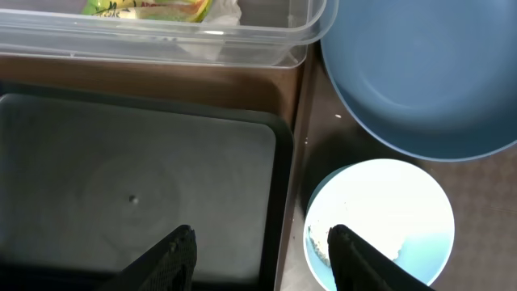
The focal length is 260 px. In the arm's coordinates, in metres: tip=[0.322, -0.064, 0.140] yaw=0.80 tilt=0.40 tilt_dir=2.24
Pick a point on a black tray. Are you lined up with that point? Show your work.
Black tray: at (69, 117)
Where the gripper would land: (250, 172)
Gap right in the image ≈ -0.162 m
Gap up in the image ≈ 0.048 m
Image right, in the arm's axes = (cos(yaw), sin(yaw)) = (cos(0.80), sin(0.80)) = (0.697, 0.717)
Image up, in the arm's axes = (-sin(yaw), cos(yaw)) = (-0.717, 0.697)
Move = gap right × image right + gap up × image up = -0.162 × (0.697, 0.717) + 0.048 × (-0.717, 0.697) = (-0.147, -0.083) m
New position = tip + move = (0.322, -0.064) + (-0.147, -0.083) = (0.175, -0.147) m
Length of the move = √((-0.147)² + (-0.083)²) = 0.169 m
Lined up (within 0.02 m)? 0.169 ≥ 0.02, so no
